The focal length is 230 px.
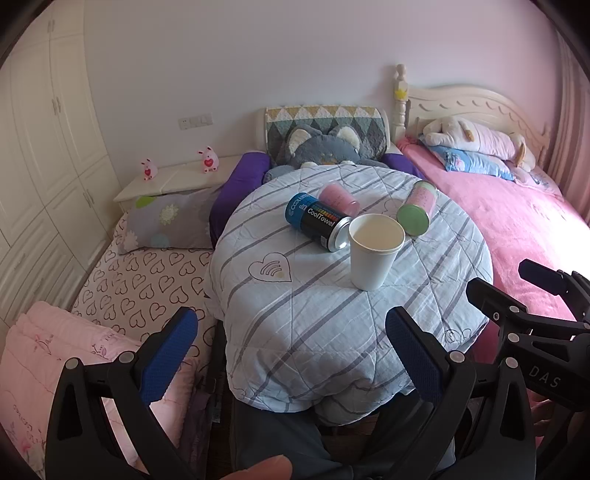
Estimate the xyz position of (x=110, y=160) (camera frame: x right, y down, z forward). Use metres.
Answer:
(-1.569, -0.724, 1.433)

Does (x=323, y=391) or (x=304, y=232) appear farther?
(x=304, y=232)

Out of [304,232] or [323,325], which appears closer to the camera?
[323,325]

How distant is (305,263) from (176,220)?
0.926 m

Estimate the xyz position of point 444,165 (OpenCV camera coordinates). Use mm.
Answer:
(809, -403, 937)

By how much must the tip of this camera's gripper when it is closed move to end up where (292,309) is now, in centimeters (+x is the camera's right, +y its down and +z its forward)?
(0.4, 5.4, 16.9)

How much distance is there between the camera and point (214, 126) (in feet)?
4.282

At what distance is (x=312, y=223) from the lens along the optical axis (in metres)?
0.367

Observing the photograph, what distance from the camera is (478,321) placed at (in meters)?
0.243

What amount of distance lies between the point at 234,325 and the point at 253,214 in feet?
0.776

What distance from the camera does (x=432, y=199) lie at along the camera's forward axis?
0.380 meters

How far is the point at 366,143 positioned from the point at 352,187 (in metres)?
0.737

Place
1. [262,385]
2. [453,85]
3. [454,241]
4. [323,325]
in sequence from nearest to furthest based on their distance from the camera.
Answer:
[323,325] → [262,385] → [454,241] → [453,85]

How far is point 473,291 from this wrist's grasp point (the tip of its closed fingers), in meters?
0.124

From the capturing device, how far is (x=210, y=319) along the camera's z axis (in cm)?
77.1

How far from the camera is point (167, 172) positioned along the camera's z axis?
141.3 centimetres

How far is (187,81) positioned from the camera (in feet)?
3.556

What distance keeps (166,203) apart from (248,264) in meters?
0.992

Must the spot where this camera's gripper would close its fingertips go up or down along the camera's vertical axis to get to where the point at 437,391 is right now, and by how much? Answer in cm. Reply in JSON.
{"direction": "down", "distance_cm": 1.9}

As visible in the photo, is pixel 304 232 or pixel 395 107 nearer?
pixel 304 232

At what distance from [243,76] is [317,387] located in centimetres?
149.2

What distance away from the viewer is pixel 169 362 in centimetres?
7.8

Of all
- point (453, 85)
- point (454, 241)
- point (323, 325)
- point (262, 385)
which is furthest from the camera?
point (453, 85)

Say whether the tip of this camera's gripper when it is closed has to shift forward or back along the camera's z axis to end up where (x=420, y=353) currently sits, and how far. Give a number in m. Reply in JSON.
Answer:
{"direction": "back", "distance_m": 0.057}

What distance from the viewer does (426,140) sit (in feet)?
3.433

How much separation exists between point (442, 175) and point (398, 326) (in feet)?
3.632

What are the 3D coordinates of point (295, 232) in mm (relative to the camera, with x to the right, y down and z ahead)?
(10, -19, 416)
